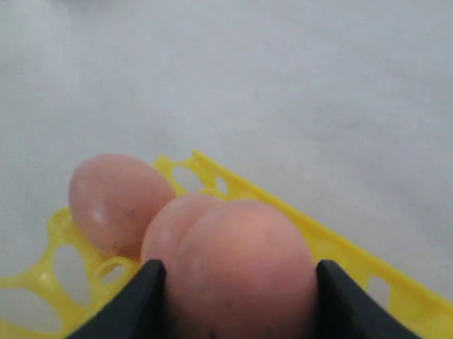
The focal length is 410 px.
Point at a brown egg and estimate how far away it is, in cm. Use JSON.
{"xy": [242, 280], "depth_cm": 9.4}
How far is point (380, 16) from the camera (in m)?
0.380
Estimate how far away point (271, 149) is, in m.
0.274
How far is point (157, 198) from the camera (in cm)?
17.8
